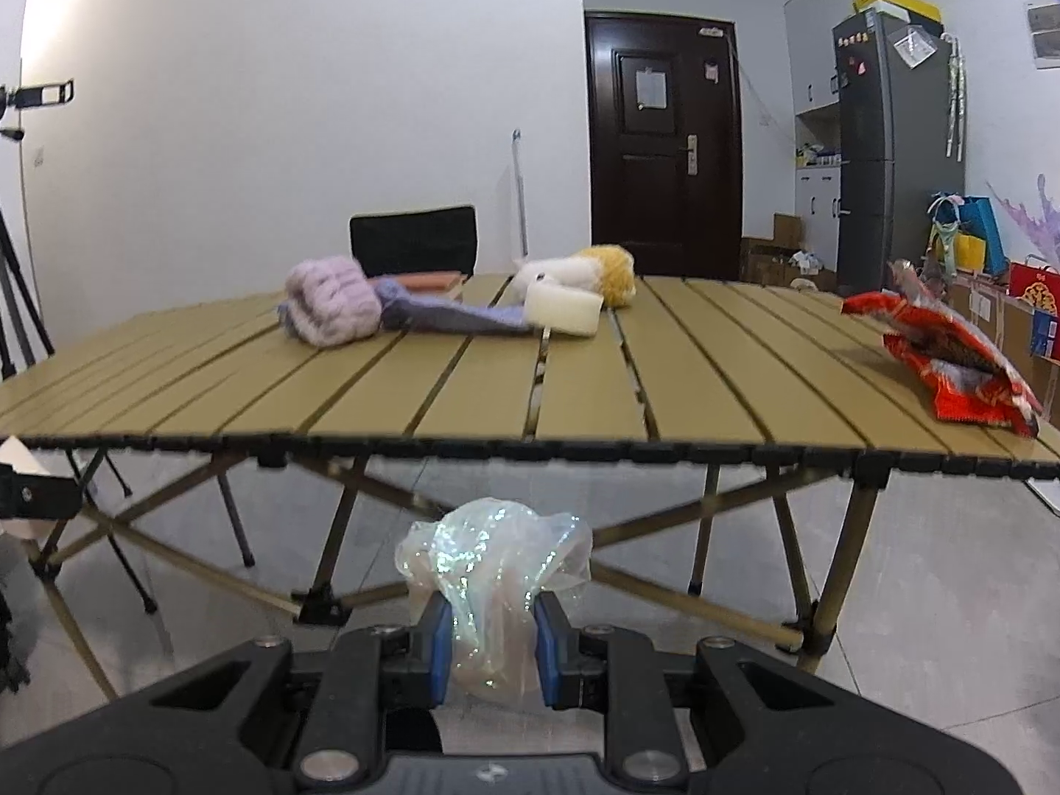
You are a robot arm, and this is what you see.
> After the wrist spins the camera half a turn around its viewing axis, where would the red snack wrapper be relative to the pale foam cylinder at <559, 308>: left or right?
left
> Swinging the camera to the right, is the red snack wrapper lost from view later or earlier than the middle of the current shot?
later
